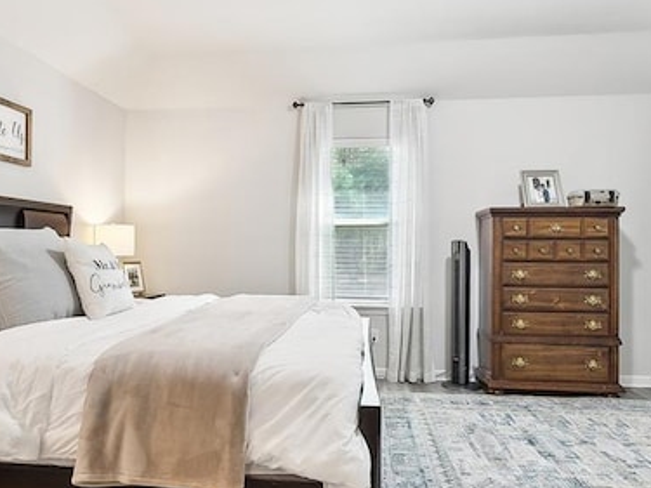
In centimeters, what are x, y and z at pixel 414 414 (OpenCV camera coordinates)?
(56, 110, 331)

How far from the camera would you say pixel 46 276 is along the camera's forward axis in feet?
7.46

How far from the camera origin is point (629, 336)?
422 centimetres

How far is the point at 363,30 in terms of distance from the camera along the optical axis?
358cm

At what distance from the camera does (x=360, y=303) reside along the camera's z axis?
435 centimetres

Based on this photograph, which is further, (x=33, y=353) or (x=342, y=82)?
(x=342, y=82)

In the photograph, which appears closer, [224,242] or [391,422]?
[391,422]

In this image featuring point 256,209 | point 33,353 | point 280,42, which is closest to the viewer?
point 33,353

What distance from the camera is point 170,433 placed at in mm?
1393

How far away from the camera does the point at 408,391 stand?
3.87 metres

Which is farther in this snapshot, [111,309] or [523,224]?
[523,224]

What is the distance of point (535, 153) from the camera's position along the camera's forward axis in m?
4.31

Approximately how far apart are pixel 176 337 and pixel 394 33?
9.19 feet

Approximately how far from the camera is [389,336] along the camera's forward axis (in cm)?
422

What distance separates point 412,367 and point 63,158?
3079mm

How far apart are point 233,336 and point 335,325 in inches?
24.1

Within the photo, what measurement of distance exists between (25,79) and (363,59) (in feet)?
7.70

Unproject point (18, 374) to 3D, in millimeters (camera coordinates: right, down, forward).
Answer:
(-933, 395, 1497)

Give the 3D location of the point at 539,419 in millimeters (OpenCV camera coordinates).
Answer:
(1313, 1087, 3215)

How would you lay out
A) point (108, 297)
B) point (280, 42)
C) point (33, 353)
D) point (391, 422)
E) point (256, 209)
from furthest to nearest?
point (256, 209)
point (280, 42)
point (391, 422)
point (108, 297)
point (33, 353)

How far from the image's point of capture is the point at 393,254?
4.24 metres

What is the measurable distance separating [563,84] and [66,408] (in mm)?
4132

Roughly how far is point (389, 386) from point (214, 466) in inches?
112
